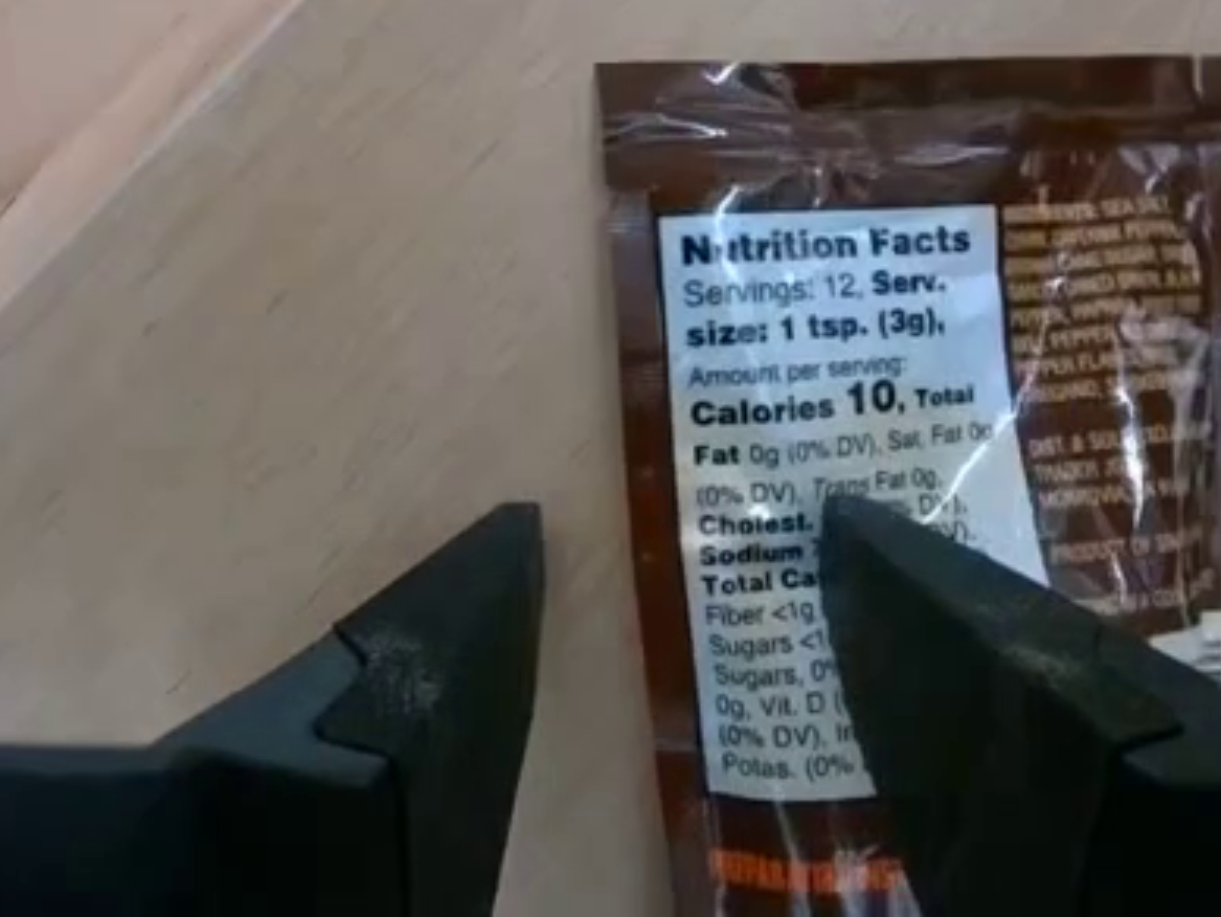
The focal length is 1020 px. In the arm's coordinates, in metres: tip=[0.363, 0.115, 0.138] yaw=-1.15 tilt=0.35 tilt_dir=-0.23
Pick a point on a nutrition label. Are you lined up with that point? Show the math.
Nutrition label: pixel (836, 325)
Spot straight below the gripper: (668, 538)
Error right in the image ≈ 0.016 m
Error up in the image ≈ 0.023 m
Image right, in the arm's axes = (cos(yaw), sin(yaw)) = (cos(-1.15), sin(-1.15)) = (0.408, -0.913)
Image up, in the arm's axes = (-sin(yaw), cos(yaw)) = (0.913, 0.408)
Move = error right · image right + error up · image up = 0.016 · (0.408, -0.913) + 0.023 · (0.913, 0.408) = (0.028, -0.005) m
Target = tip + move = (0.363, 0.115) + (0.028, -0.005) = (0.391, 0.110) m
Distance to move = √(0.028² + (-0.005)²) = 0.028 m
Lined up (within 0.02 m)? 0.028 ≥ 0.02, so no
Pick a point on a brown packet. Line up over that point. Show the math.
Brown packet: pixel (933, 259)
Spot straight below the gripper: (668, 538)
Error right in the image ≈ 0.026 m
Error up in the image ≈ 0.030 m
Image right, in the arm's axes = (cos(yaw), sin(yaw)) = (cos(-1.15), sin(-1.15)) = (0.408, -0.913)
Image up, in the arm's axes = (-sin(yaw), cos(yaw)) = (0.913, 0.408)
Move = error right · image right + error up · image up = 0.026 · (0.408, -0.913) + 0.030 · (0.913, 0.408) = (0.038, -0.011) m
Target = tip + move = (0.363, 0.115) + (0.038, -0.011) = (0.401, 0.104) m
Distance to move = √(0.038² + (-0.011)²) = 0.040 m
Lined up to begin with (within 0.02 m)? 0.040 ≥ 0.02, so no
